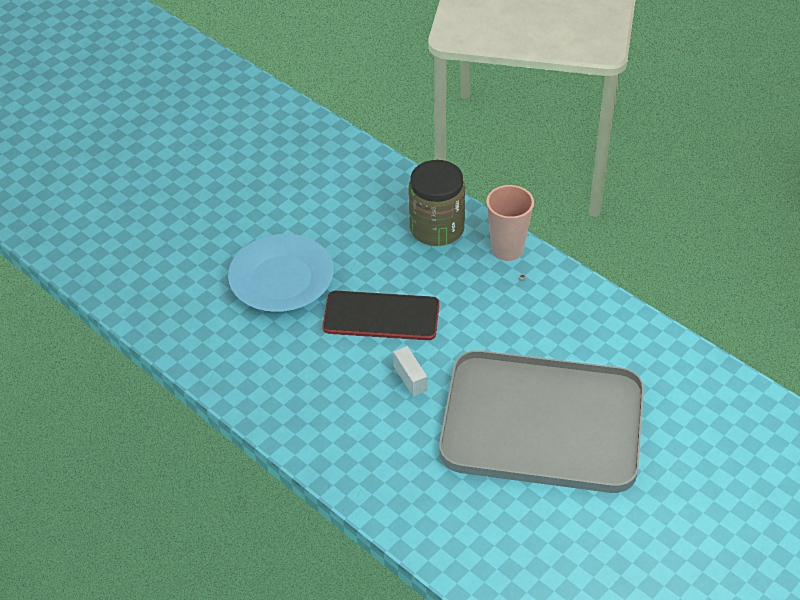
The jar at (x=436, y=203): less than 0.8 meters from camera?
no
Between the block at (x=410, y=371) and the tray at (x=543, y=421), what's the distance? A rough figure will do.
Best guess: 0.2 meters.
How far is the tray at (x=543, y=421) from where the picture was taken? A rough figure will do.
Close to 1.7 meters.
